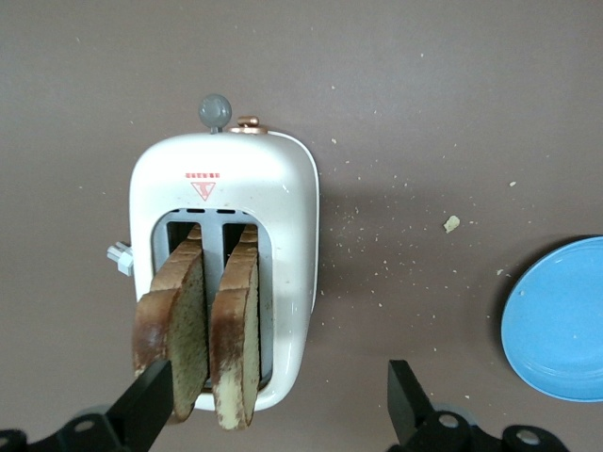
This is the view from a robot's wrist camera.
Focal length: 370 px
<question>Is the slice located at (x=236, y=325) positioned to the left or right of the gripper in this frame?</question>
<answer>left</answer>
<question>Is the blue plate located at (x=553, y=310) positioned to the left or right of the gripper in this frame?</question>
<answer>right</answer>
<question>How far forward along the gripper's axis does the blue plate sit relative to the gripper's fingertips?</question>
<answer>approximately 24.6 cm</answer>
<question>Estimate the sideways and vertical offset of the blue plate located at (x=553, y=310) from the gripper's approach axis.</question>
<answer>right by 29.4 cm; down by 5.1 cm</answer>
